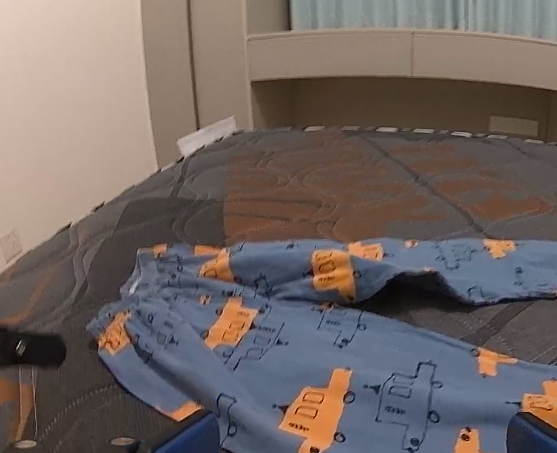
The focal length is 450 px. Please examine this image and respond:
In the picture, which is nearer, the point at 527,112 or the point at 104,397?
the point at 104,397

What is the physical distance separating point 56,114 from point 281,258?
148.1 cm

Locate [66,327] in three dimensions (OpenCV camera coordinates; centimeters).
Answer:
(-26.0, 10.7, 49.3)

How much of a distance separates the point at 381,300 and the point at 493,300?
12.3 cm

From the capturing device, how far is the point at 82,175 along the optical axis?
1.743 meters

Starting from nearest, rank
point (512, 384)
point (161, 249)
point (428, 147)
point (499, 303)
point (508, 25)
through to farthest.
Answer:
point (512, 384), point (499, 303), point (161, 249), point (428, 147), point (508, 25)

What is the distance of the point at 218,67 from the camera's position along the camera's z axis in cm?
191.1

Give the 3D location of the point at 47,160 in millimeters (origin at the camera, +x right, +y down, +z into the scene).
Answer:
(-892, -287, 1566)

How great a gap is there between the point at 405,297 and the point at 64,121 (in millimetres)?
1611

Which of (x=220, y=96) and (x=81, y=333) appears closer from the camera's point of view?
(x=81, y=333)

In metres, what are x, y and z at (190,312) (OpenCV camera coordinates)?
(-0.096, 0.089, 0.475)

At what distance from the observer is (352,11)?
6.740 feet

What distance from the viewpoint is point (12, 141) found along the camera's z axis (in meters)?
1.410

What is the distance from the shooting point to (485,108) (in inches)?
81.67

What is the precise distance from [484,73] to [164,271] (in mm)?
1525

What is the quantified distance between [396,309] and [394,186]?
1.420ft

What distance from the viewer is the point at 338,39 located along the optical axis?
67.78 inches

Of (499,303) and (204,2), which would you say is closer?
(499,303)

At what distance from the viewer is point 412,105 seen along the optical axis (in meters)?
2.104

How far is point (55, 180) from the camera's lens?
1612mm

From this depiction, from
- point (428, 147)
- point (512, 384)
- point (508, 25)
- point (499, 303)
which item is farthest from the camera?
point (508, 25)

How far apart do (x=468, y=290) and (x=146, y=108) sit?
1.940m

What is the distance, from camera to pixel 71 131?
166.6cm
